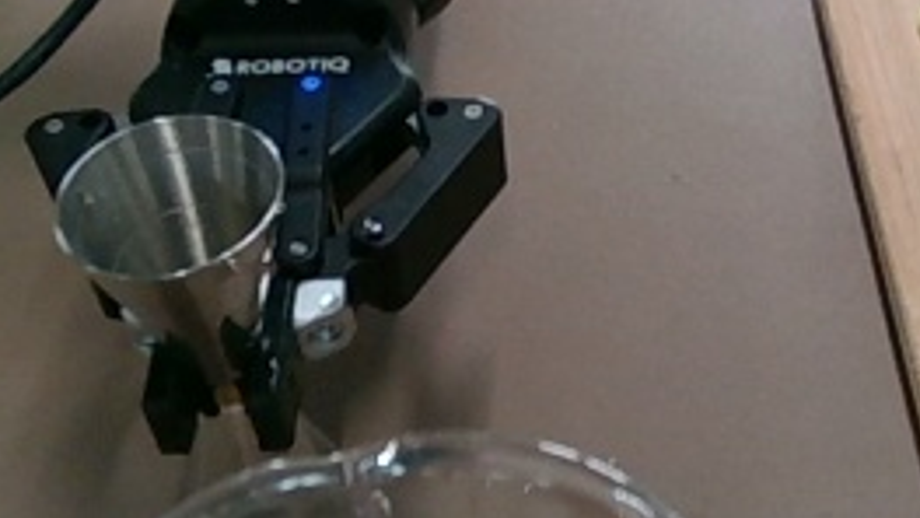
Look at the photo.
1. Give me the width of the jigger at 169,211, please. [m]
0.046 m
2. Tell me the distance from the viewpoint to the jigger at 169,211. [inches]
Maybe 11.8 in.
